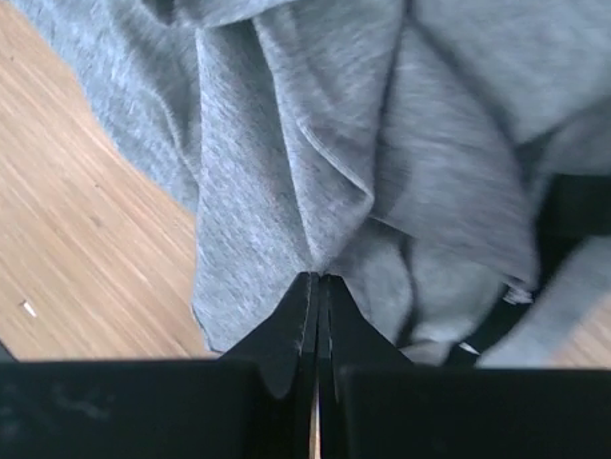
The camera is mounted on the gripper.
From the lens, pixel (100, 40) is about 20 cm away.
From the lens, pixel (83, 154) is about 28 cm away.
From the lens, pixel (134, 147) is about 21 cm away.
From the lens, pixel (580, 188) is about 13 cm away.
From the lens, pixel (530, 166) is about 14 cm away.
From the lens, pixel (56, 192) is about 31 cm away.
